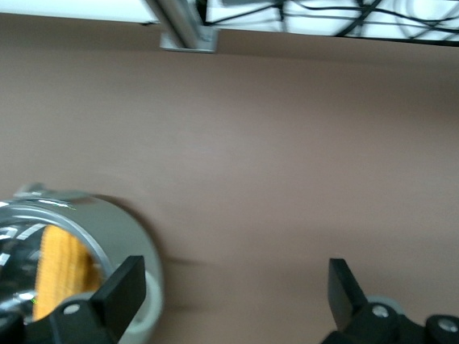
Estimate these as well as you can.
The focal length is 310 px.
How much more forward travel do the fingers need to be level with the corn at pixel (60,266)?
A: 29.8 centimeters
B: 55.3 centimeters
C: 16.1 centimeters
C: 16.1 centimeters
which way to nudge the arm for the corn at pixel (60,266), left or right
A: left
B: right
A: left
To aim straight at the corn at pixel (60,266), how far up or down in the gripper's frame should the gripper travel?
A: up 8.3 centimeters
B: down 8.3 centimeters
B: down 8.3 centimeters
